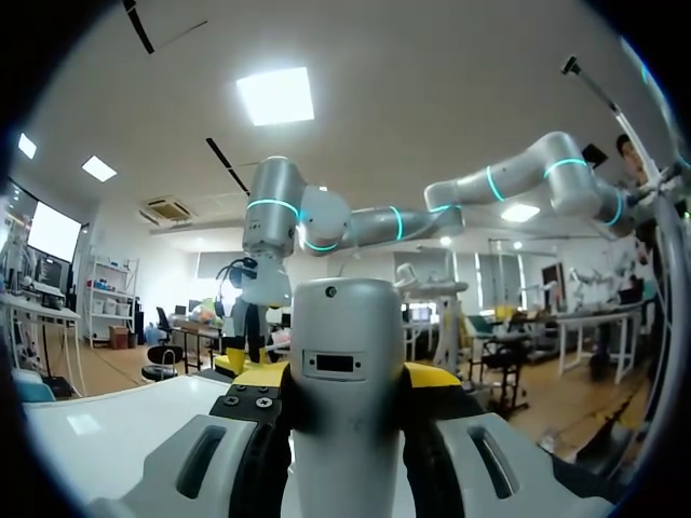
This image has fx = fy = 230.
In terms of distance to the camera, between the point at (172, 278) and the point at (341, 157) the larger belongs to the point at (172, 278).
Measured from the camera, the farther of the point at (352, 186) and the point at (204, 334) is the point at (352, 186).
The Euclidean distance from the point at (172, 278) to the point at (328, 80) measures 5.44 m.
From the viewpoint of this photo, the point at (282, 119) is 1.69 m away.
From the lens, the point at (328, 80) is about 1.36 m away.
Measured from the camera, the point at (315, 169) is 2.58 m away.
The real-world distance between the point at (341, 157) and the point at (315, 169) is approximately 0.39 m.
